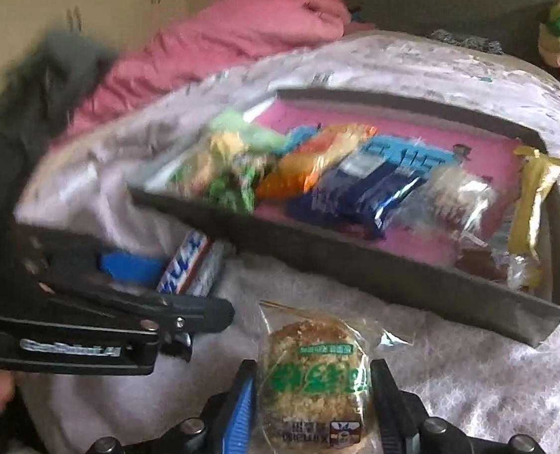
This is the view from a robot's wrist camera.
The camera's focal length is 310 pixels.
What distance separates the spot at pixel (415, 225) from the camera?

~151 millimeters

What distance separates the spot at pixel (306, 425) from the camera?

~86 millimeters

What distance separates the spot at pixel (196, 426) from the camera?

~67 millimeters

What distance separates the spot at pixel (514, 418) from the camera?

~80 millimeters

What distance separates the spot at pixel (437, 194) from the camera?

~149 millimeters

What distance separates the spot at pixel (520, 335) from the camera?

~102 millimeters

